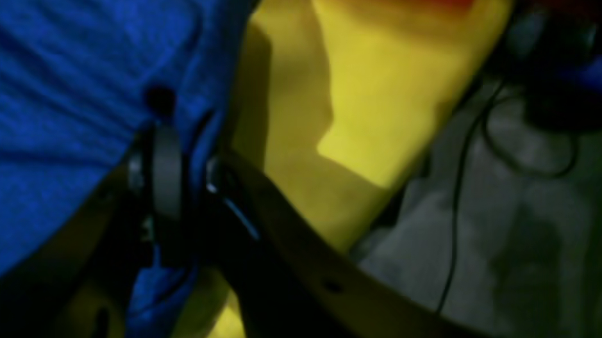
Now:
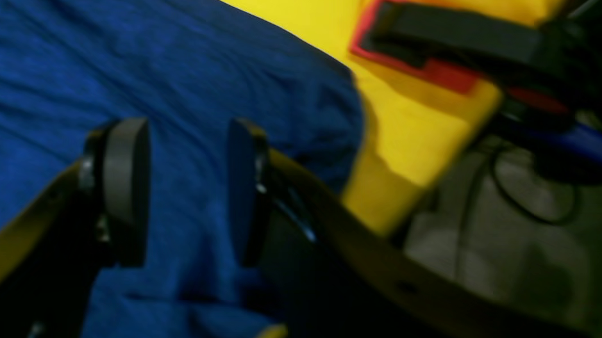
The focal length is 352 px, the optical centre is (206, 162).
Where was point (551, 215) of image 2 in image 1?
[550, 168]
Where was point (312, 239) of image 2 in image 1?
on the gripper
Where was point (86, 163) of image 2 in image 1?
on the gripper
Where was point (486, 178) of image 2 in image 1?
[479, 137]
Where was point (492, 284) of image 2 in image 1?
[492, 246]
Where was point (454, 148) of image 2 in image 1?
[446, 98]
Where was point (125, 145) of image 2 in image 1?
on the gripper
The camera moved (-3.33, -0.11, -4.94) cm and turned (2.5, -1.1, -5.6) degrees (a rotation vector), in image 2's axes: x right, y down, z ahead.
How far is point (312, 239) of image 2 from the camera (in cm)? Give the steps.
Same point in image 1: it moves with the camera, so can't triangulate
Depth ~ 7.1 cm
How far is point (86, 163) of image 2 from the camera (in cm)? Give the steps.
Same point in image 1: it moves with the camera, so can't triangulate
Depth ~ 8.6 cm
